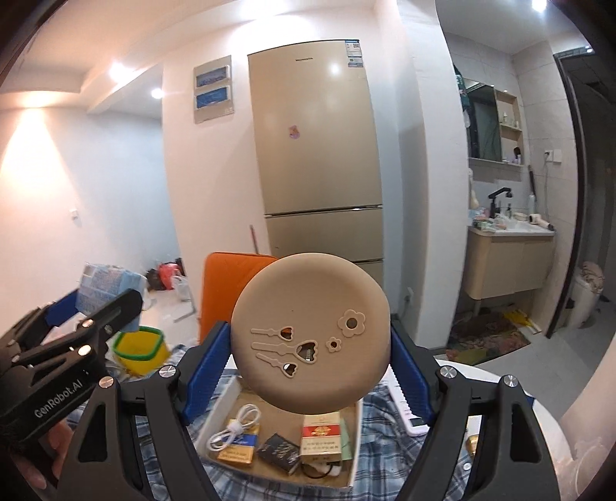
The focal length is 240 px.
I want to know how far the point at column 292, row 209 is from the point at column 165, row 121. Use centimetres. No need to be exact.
Approximately 138 centimetres.
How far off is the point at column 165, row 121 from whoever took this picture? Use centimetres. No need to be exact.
Approximately 135 centimetres.
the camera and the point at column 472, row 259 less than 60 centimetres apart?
No.
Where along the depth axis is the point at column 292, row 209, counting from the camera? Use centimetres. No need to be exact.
Approximately 101 centimetres.
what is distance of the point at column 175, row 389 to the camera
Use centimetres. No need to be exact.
Approximately 7 centimetres.
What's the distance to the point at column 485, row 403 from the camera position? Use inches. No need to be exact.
Approximately 2 inches.
